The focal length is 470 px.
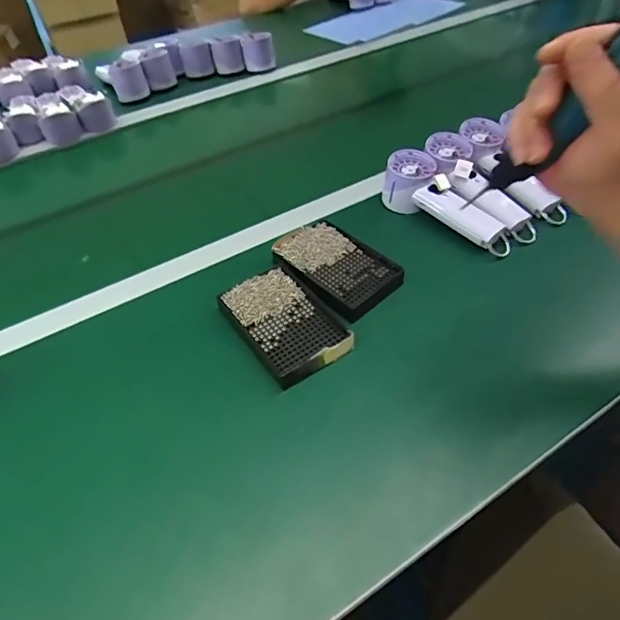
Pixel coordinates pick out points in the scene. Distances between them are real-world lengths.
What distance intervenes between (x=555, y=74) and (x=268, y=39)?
0.869m

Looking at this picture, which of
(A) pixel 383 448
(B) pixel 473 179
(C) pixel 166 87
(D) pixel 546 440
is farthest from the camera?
(C) pixel 166 87

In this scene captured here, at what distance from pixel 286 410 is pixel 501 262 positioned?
0.315 metres

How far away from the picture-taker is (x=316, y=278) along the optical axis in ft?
1.804

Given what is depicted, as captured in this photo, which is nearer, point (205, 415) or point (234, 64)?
point (205, 415)

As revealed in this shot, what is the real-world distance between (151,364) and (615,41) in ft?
1.613

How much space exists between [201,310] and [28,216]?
0.582 meters

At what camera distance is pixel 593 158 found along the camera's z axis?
0.997 feet

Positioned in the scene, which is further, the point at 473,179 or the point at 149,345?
the point at 473,179

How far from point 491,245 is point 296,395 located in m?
0.297

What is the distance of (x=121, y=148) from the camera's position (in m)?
0.967

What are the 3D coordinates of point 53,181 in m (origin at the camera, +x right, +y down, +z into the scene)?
(-0.485, -0.244, 0.889)

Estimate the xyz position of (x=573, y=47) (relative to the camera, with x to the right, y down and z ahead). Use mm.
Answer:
(156, -156, 279)

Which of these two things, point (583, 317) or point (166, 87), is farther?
point (166, 87)

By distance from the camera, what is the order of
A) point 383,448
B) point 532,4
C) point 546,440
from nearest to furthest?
point 546,440 → point 383,448 → point 532,4

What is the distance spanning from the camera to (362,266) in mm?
564

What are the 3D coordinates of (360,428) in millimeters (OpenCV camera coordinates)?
(58, 136, 539)

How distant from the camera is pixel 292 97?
1114mm

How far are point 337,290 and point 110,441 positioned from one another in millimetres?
305

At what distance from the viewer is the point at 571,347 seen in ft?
1.616

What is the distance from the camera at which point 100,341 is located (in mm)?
513

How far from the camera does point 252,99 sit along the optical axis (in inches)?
42.27

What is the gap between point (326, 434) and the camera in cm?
55.0
